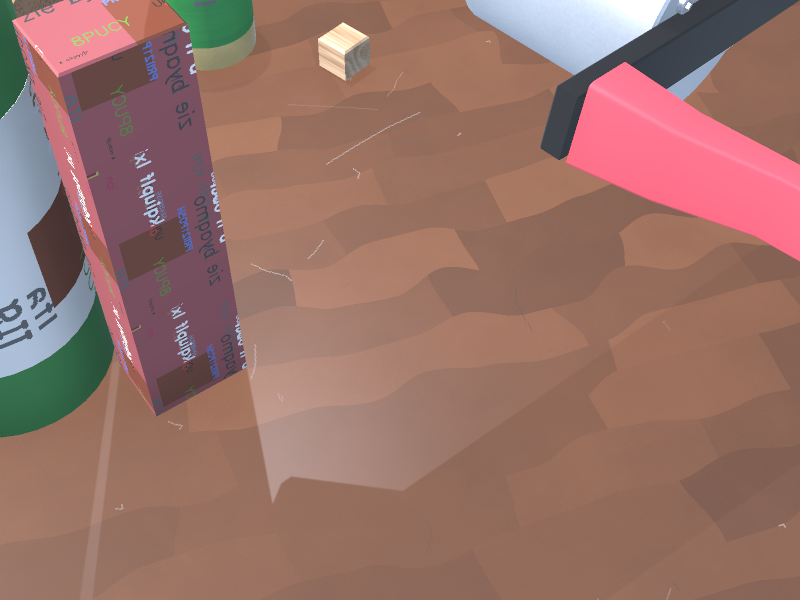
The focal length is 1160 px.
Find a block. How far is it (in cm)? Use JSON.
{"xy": [344, 51], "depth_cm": 61.6}
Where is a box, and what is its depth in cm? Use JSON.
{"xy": [139, 186], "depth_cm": 39.9}
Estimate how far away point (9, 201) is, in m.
0.402
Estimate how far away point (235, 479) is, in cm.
47.3
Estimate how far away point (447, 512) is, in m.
0.464
